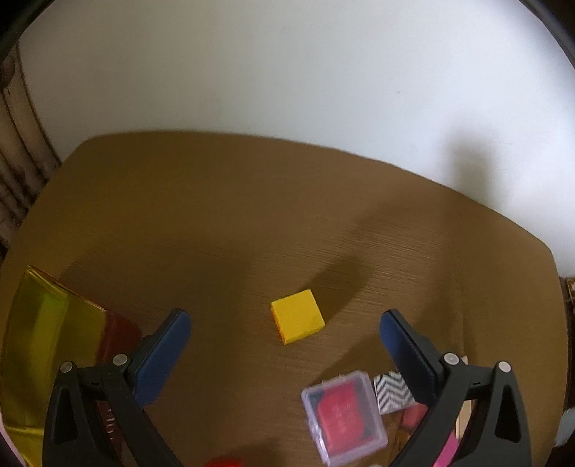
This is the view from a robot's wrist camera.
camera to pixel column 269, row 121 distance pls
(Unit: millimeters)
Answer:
Roughly 313 millimeters.
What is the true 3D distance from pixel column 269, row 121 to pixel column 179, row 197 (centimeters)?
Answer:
Just about 17.4 centimeters.
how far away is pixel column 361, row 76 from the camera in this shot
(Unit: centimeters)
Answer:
22.6 centimeters, roughly.
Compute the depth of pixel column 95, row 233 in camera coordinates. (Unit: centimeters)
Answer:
Somewhere near 21.2 centimeters.
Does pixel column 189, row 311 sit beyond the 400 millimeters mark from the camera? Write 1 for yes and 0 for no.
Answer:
0
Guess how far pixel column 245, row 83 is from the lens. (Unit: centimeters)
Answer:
Pixel column 245, row 83 sits about 26.4 centimeters away.
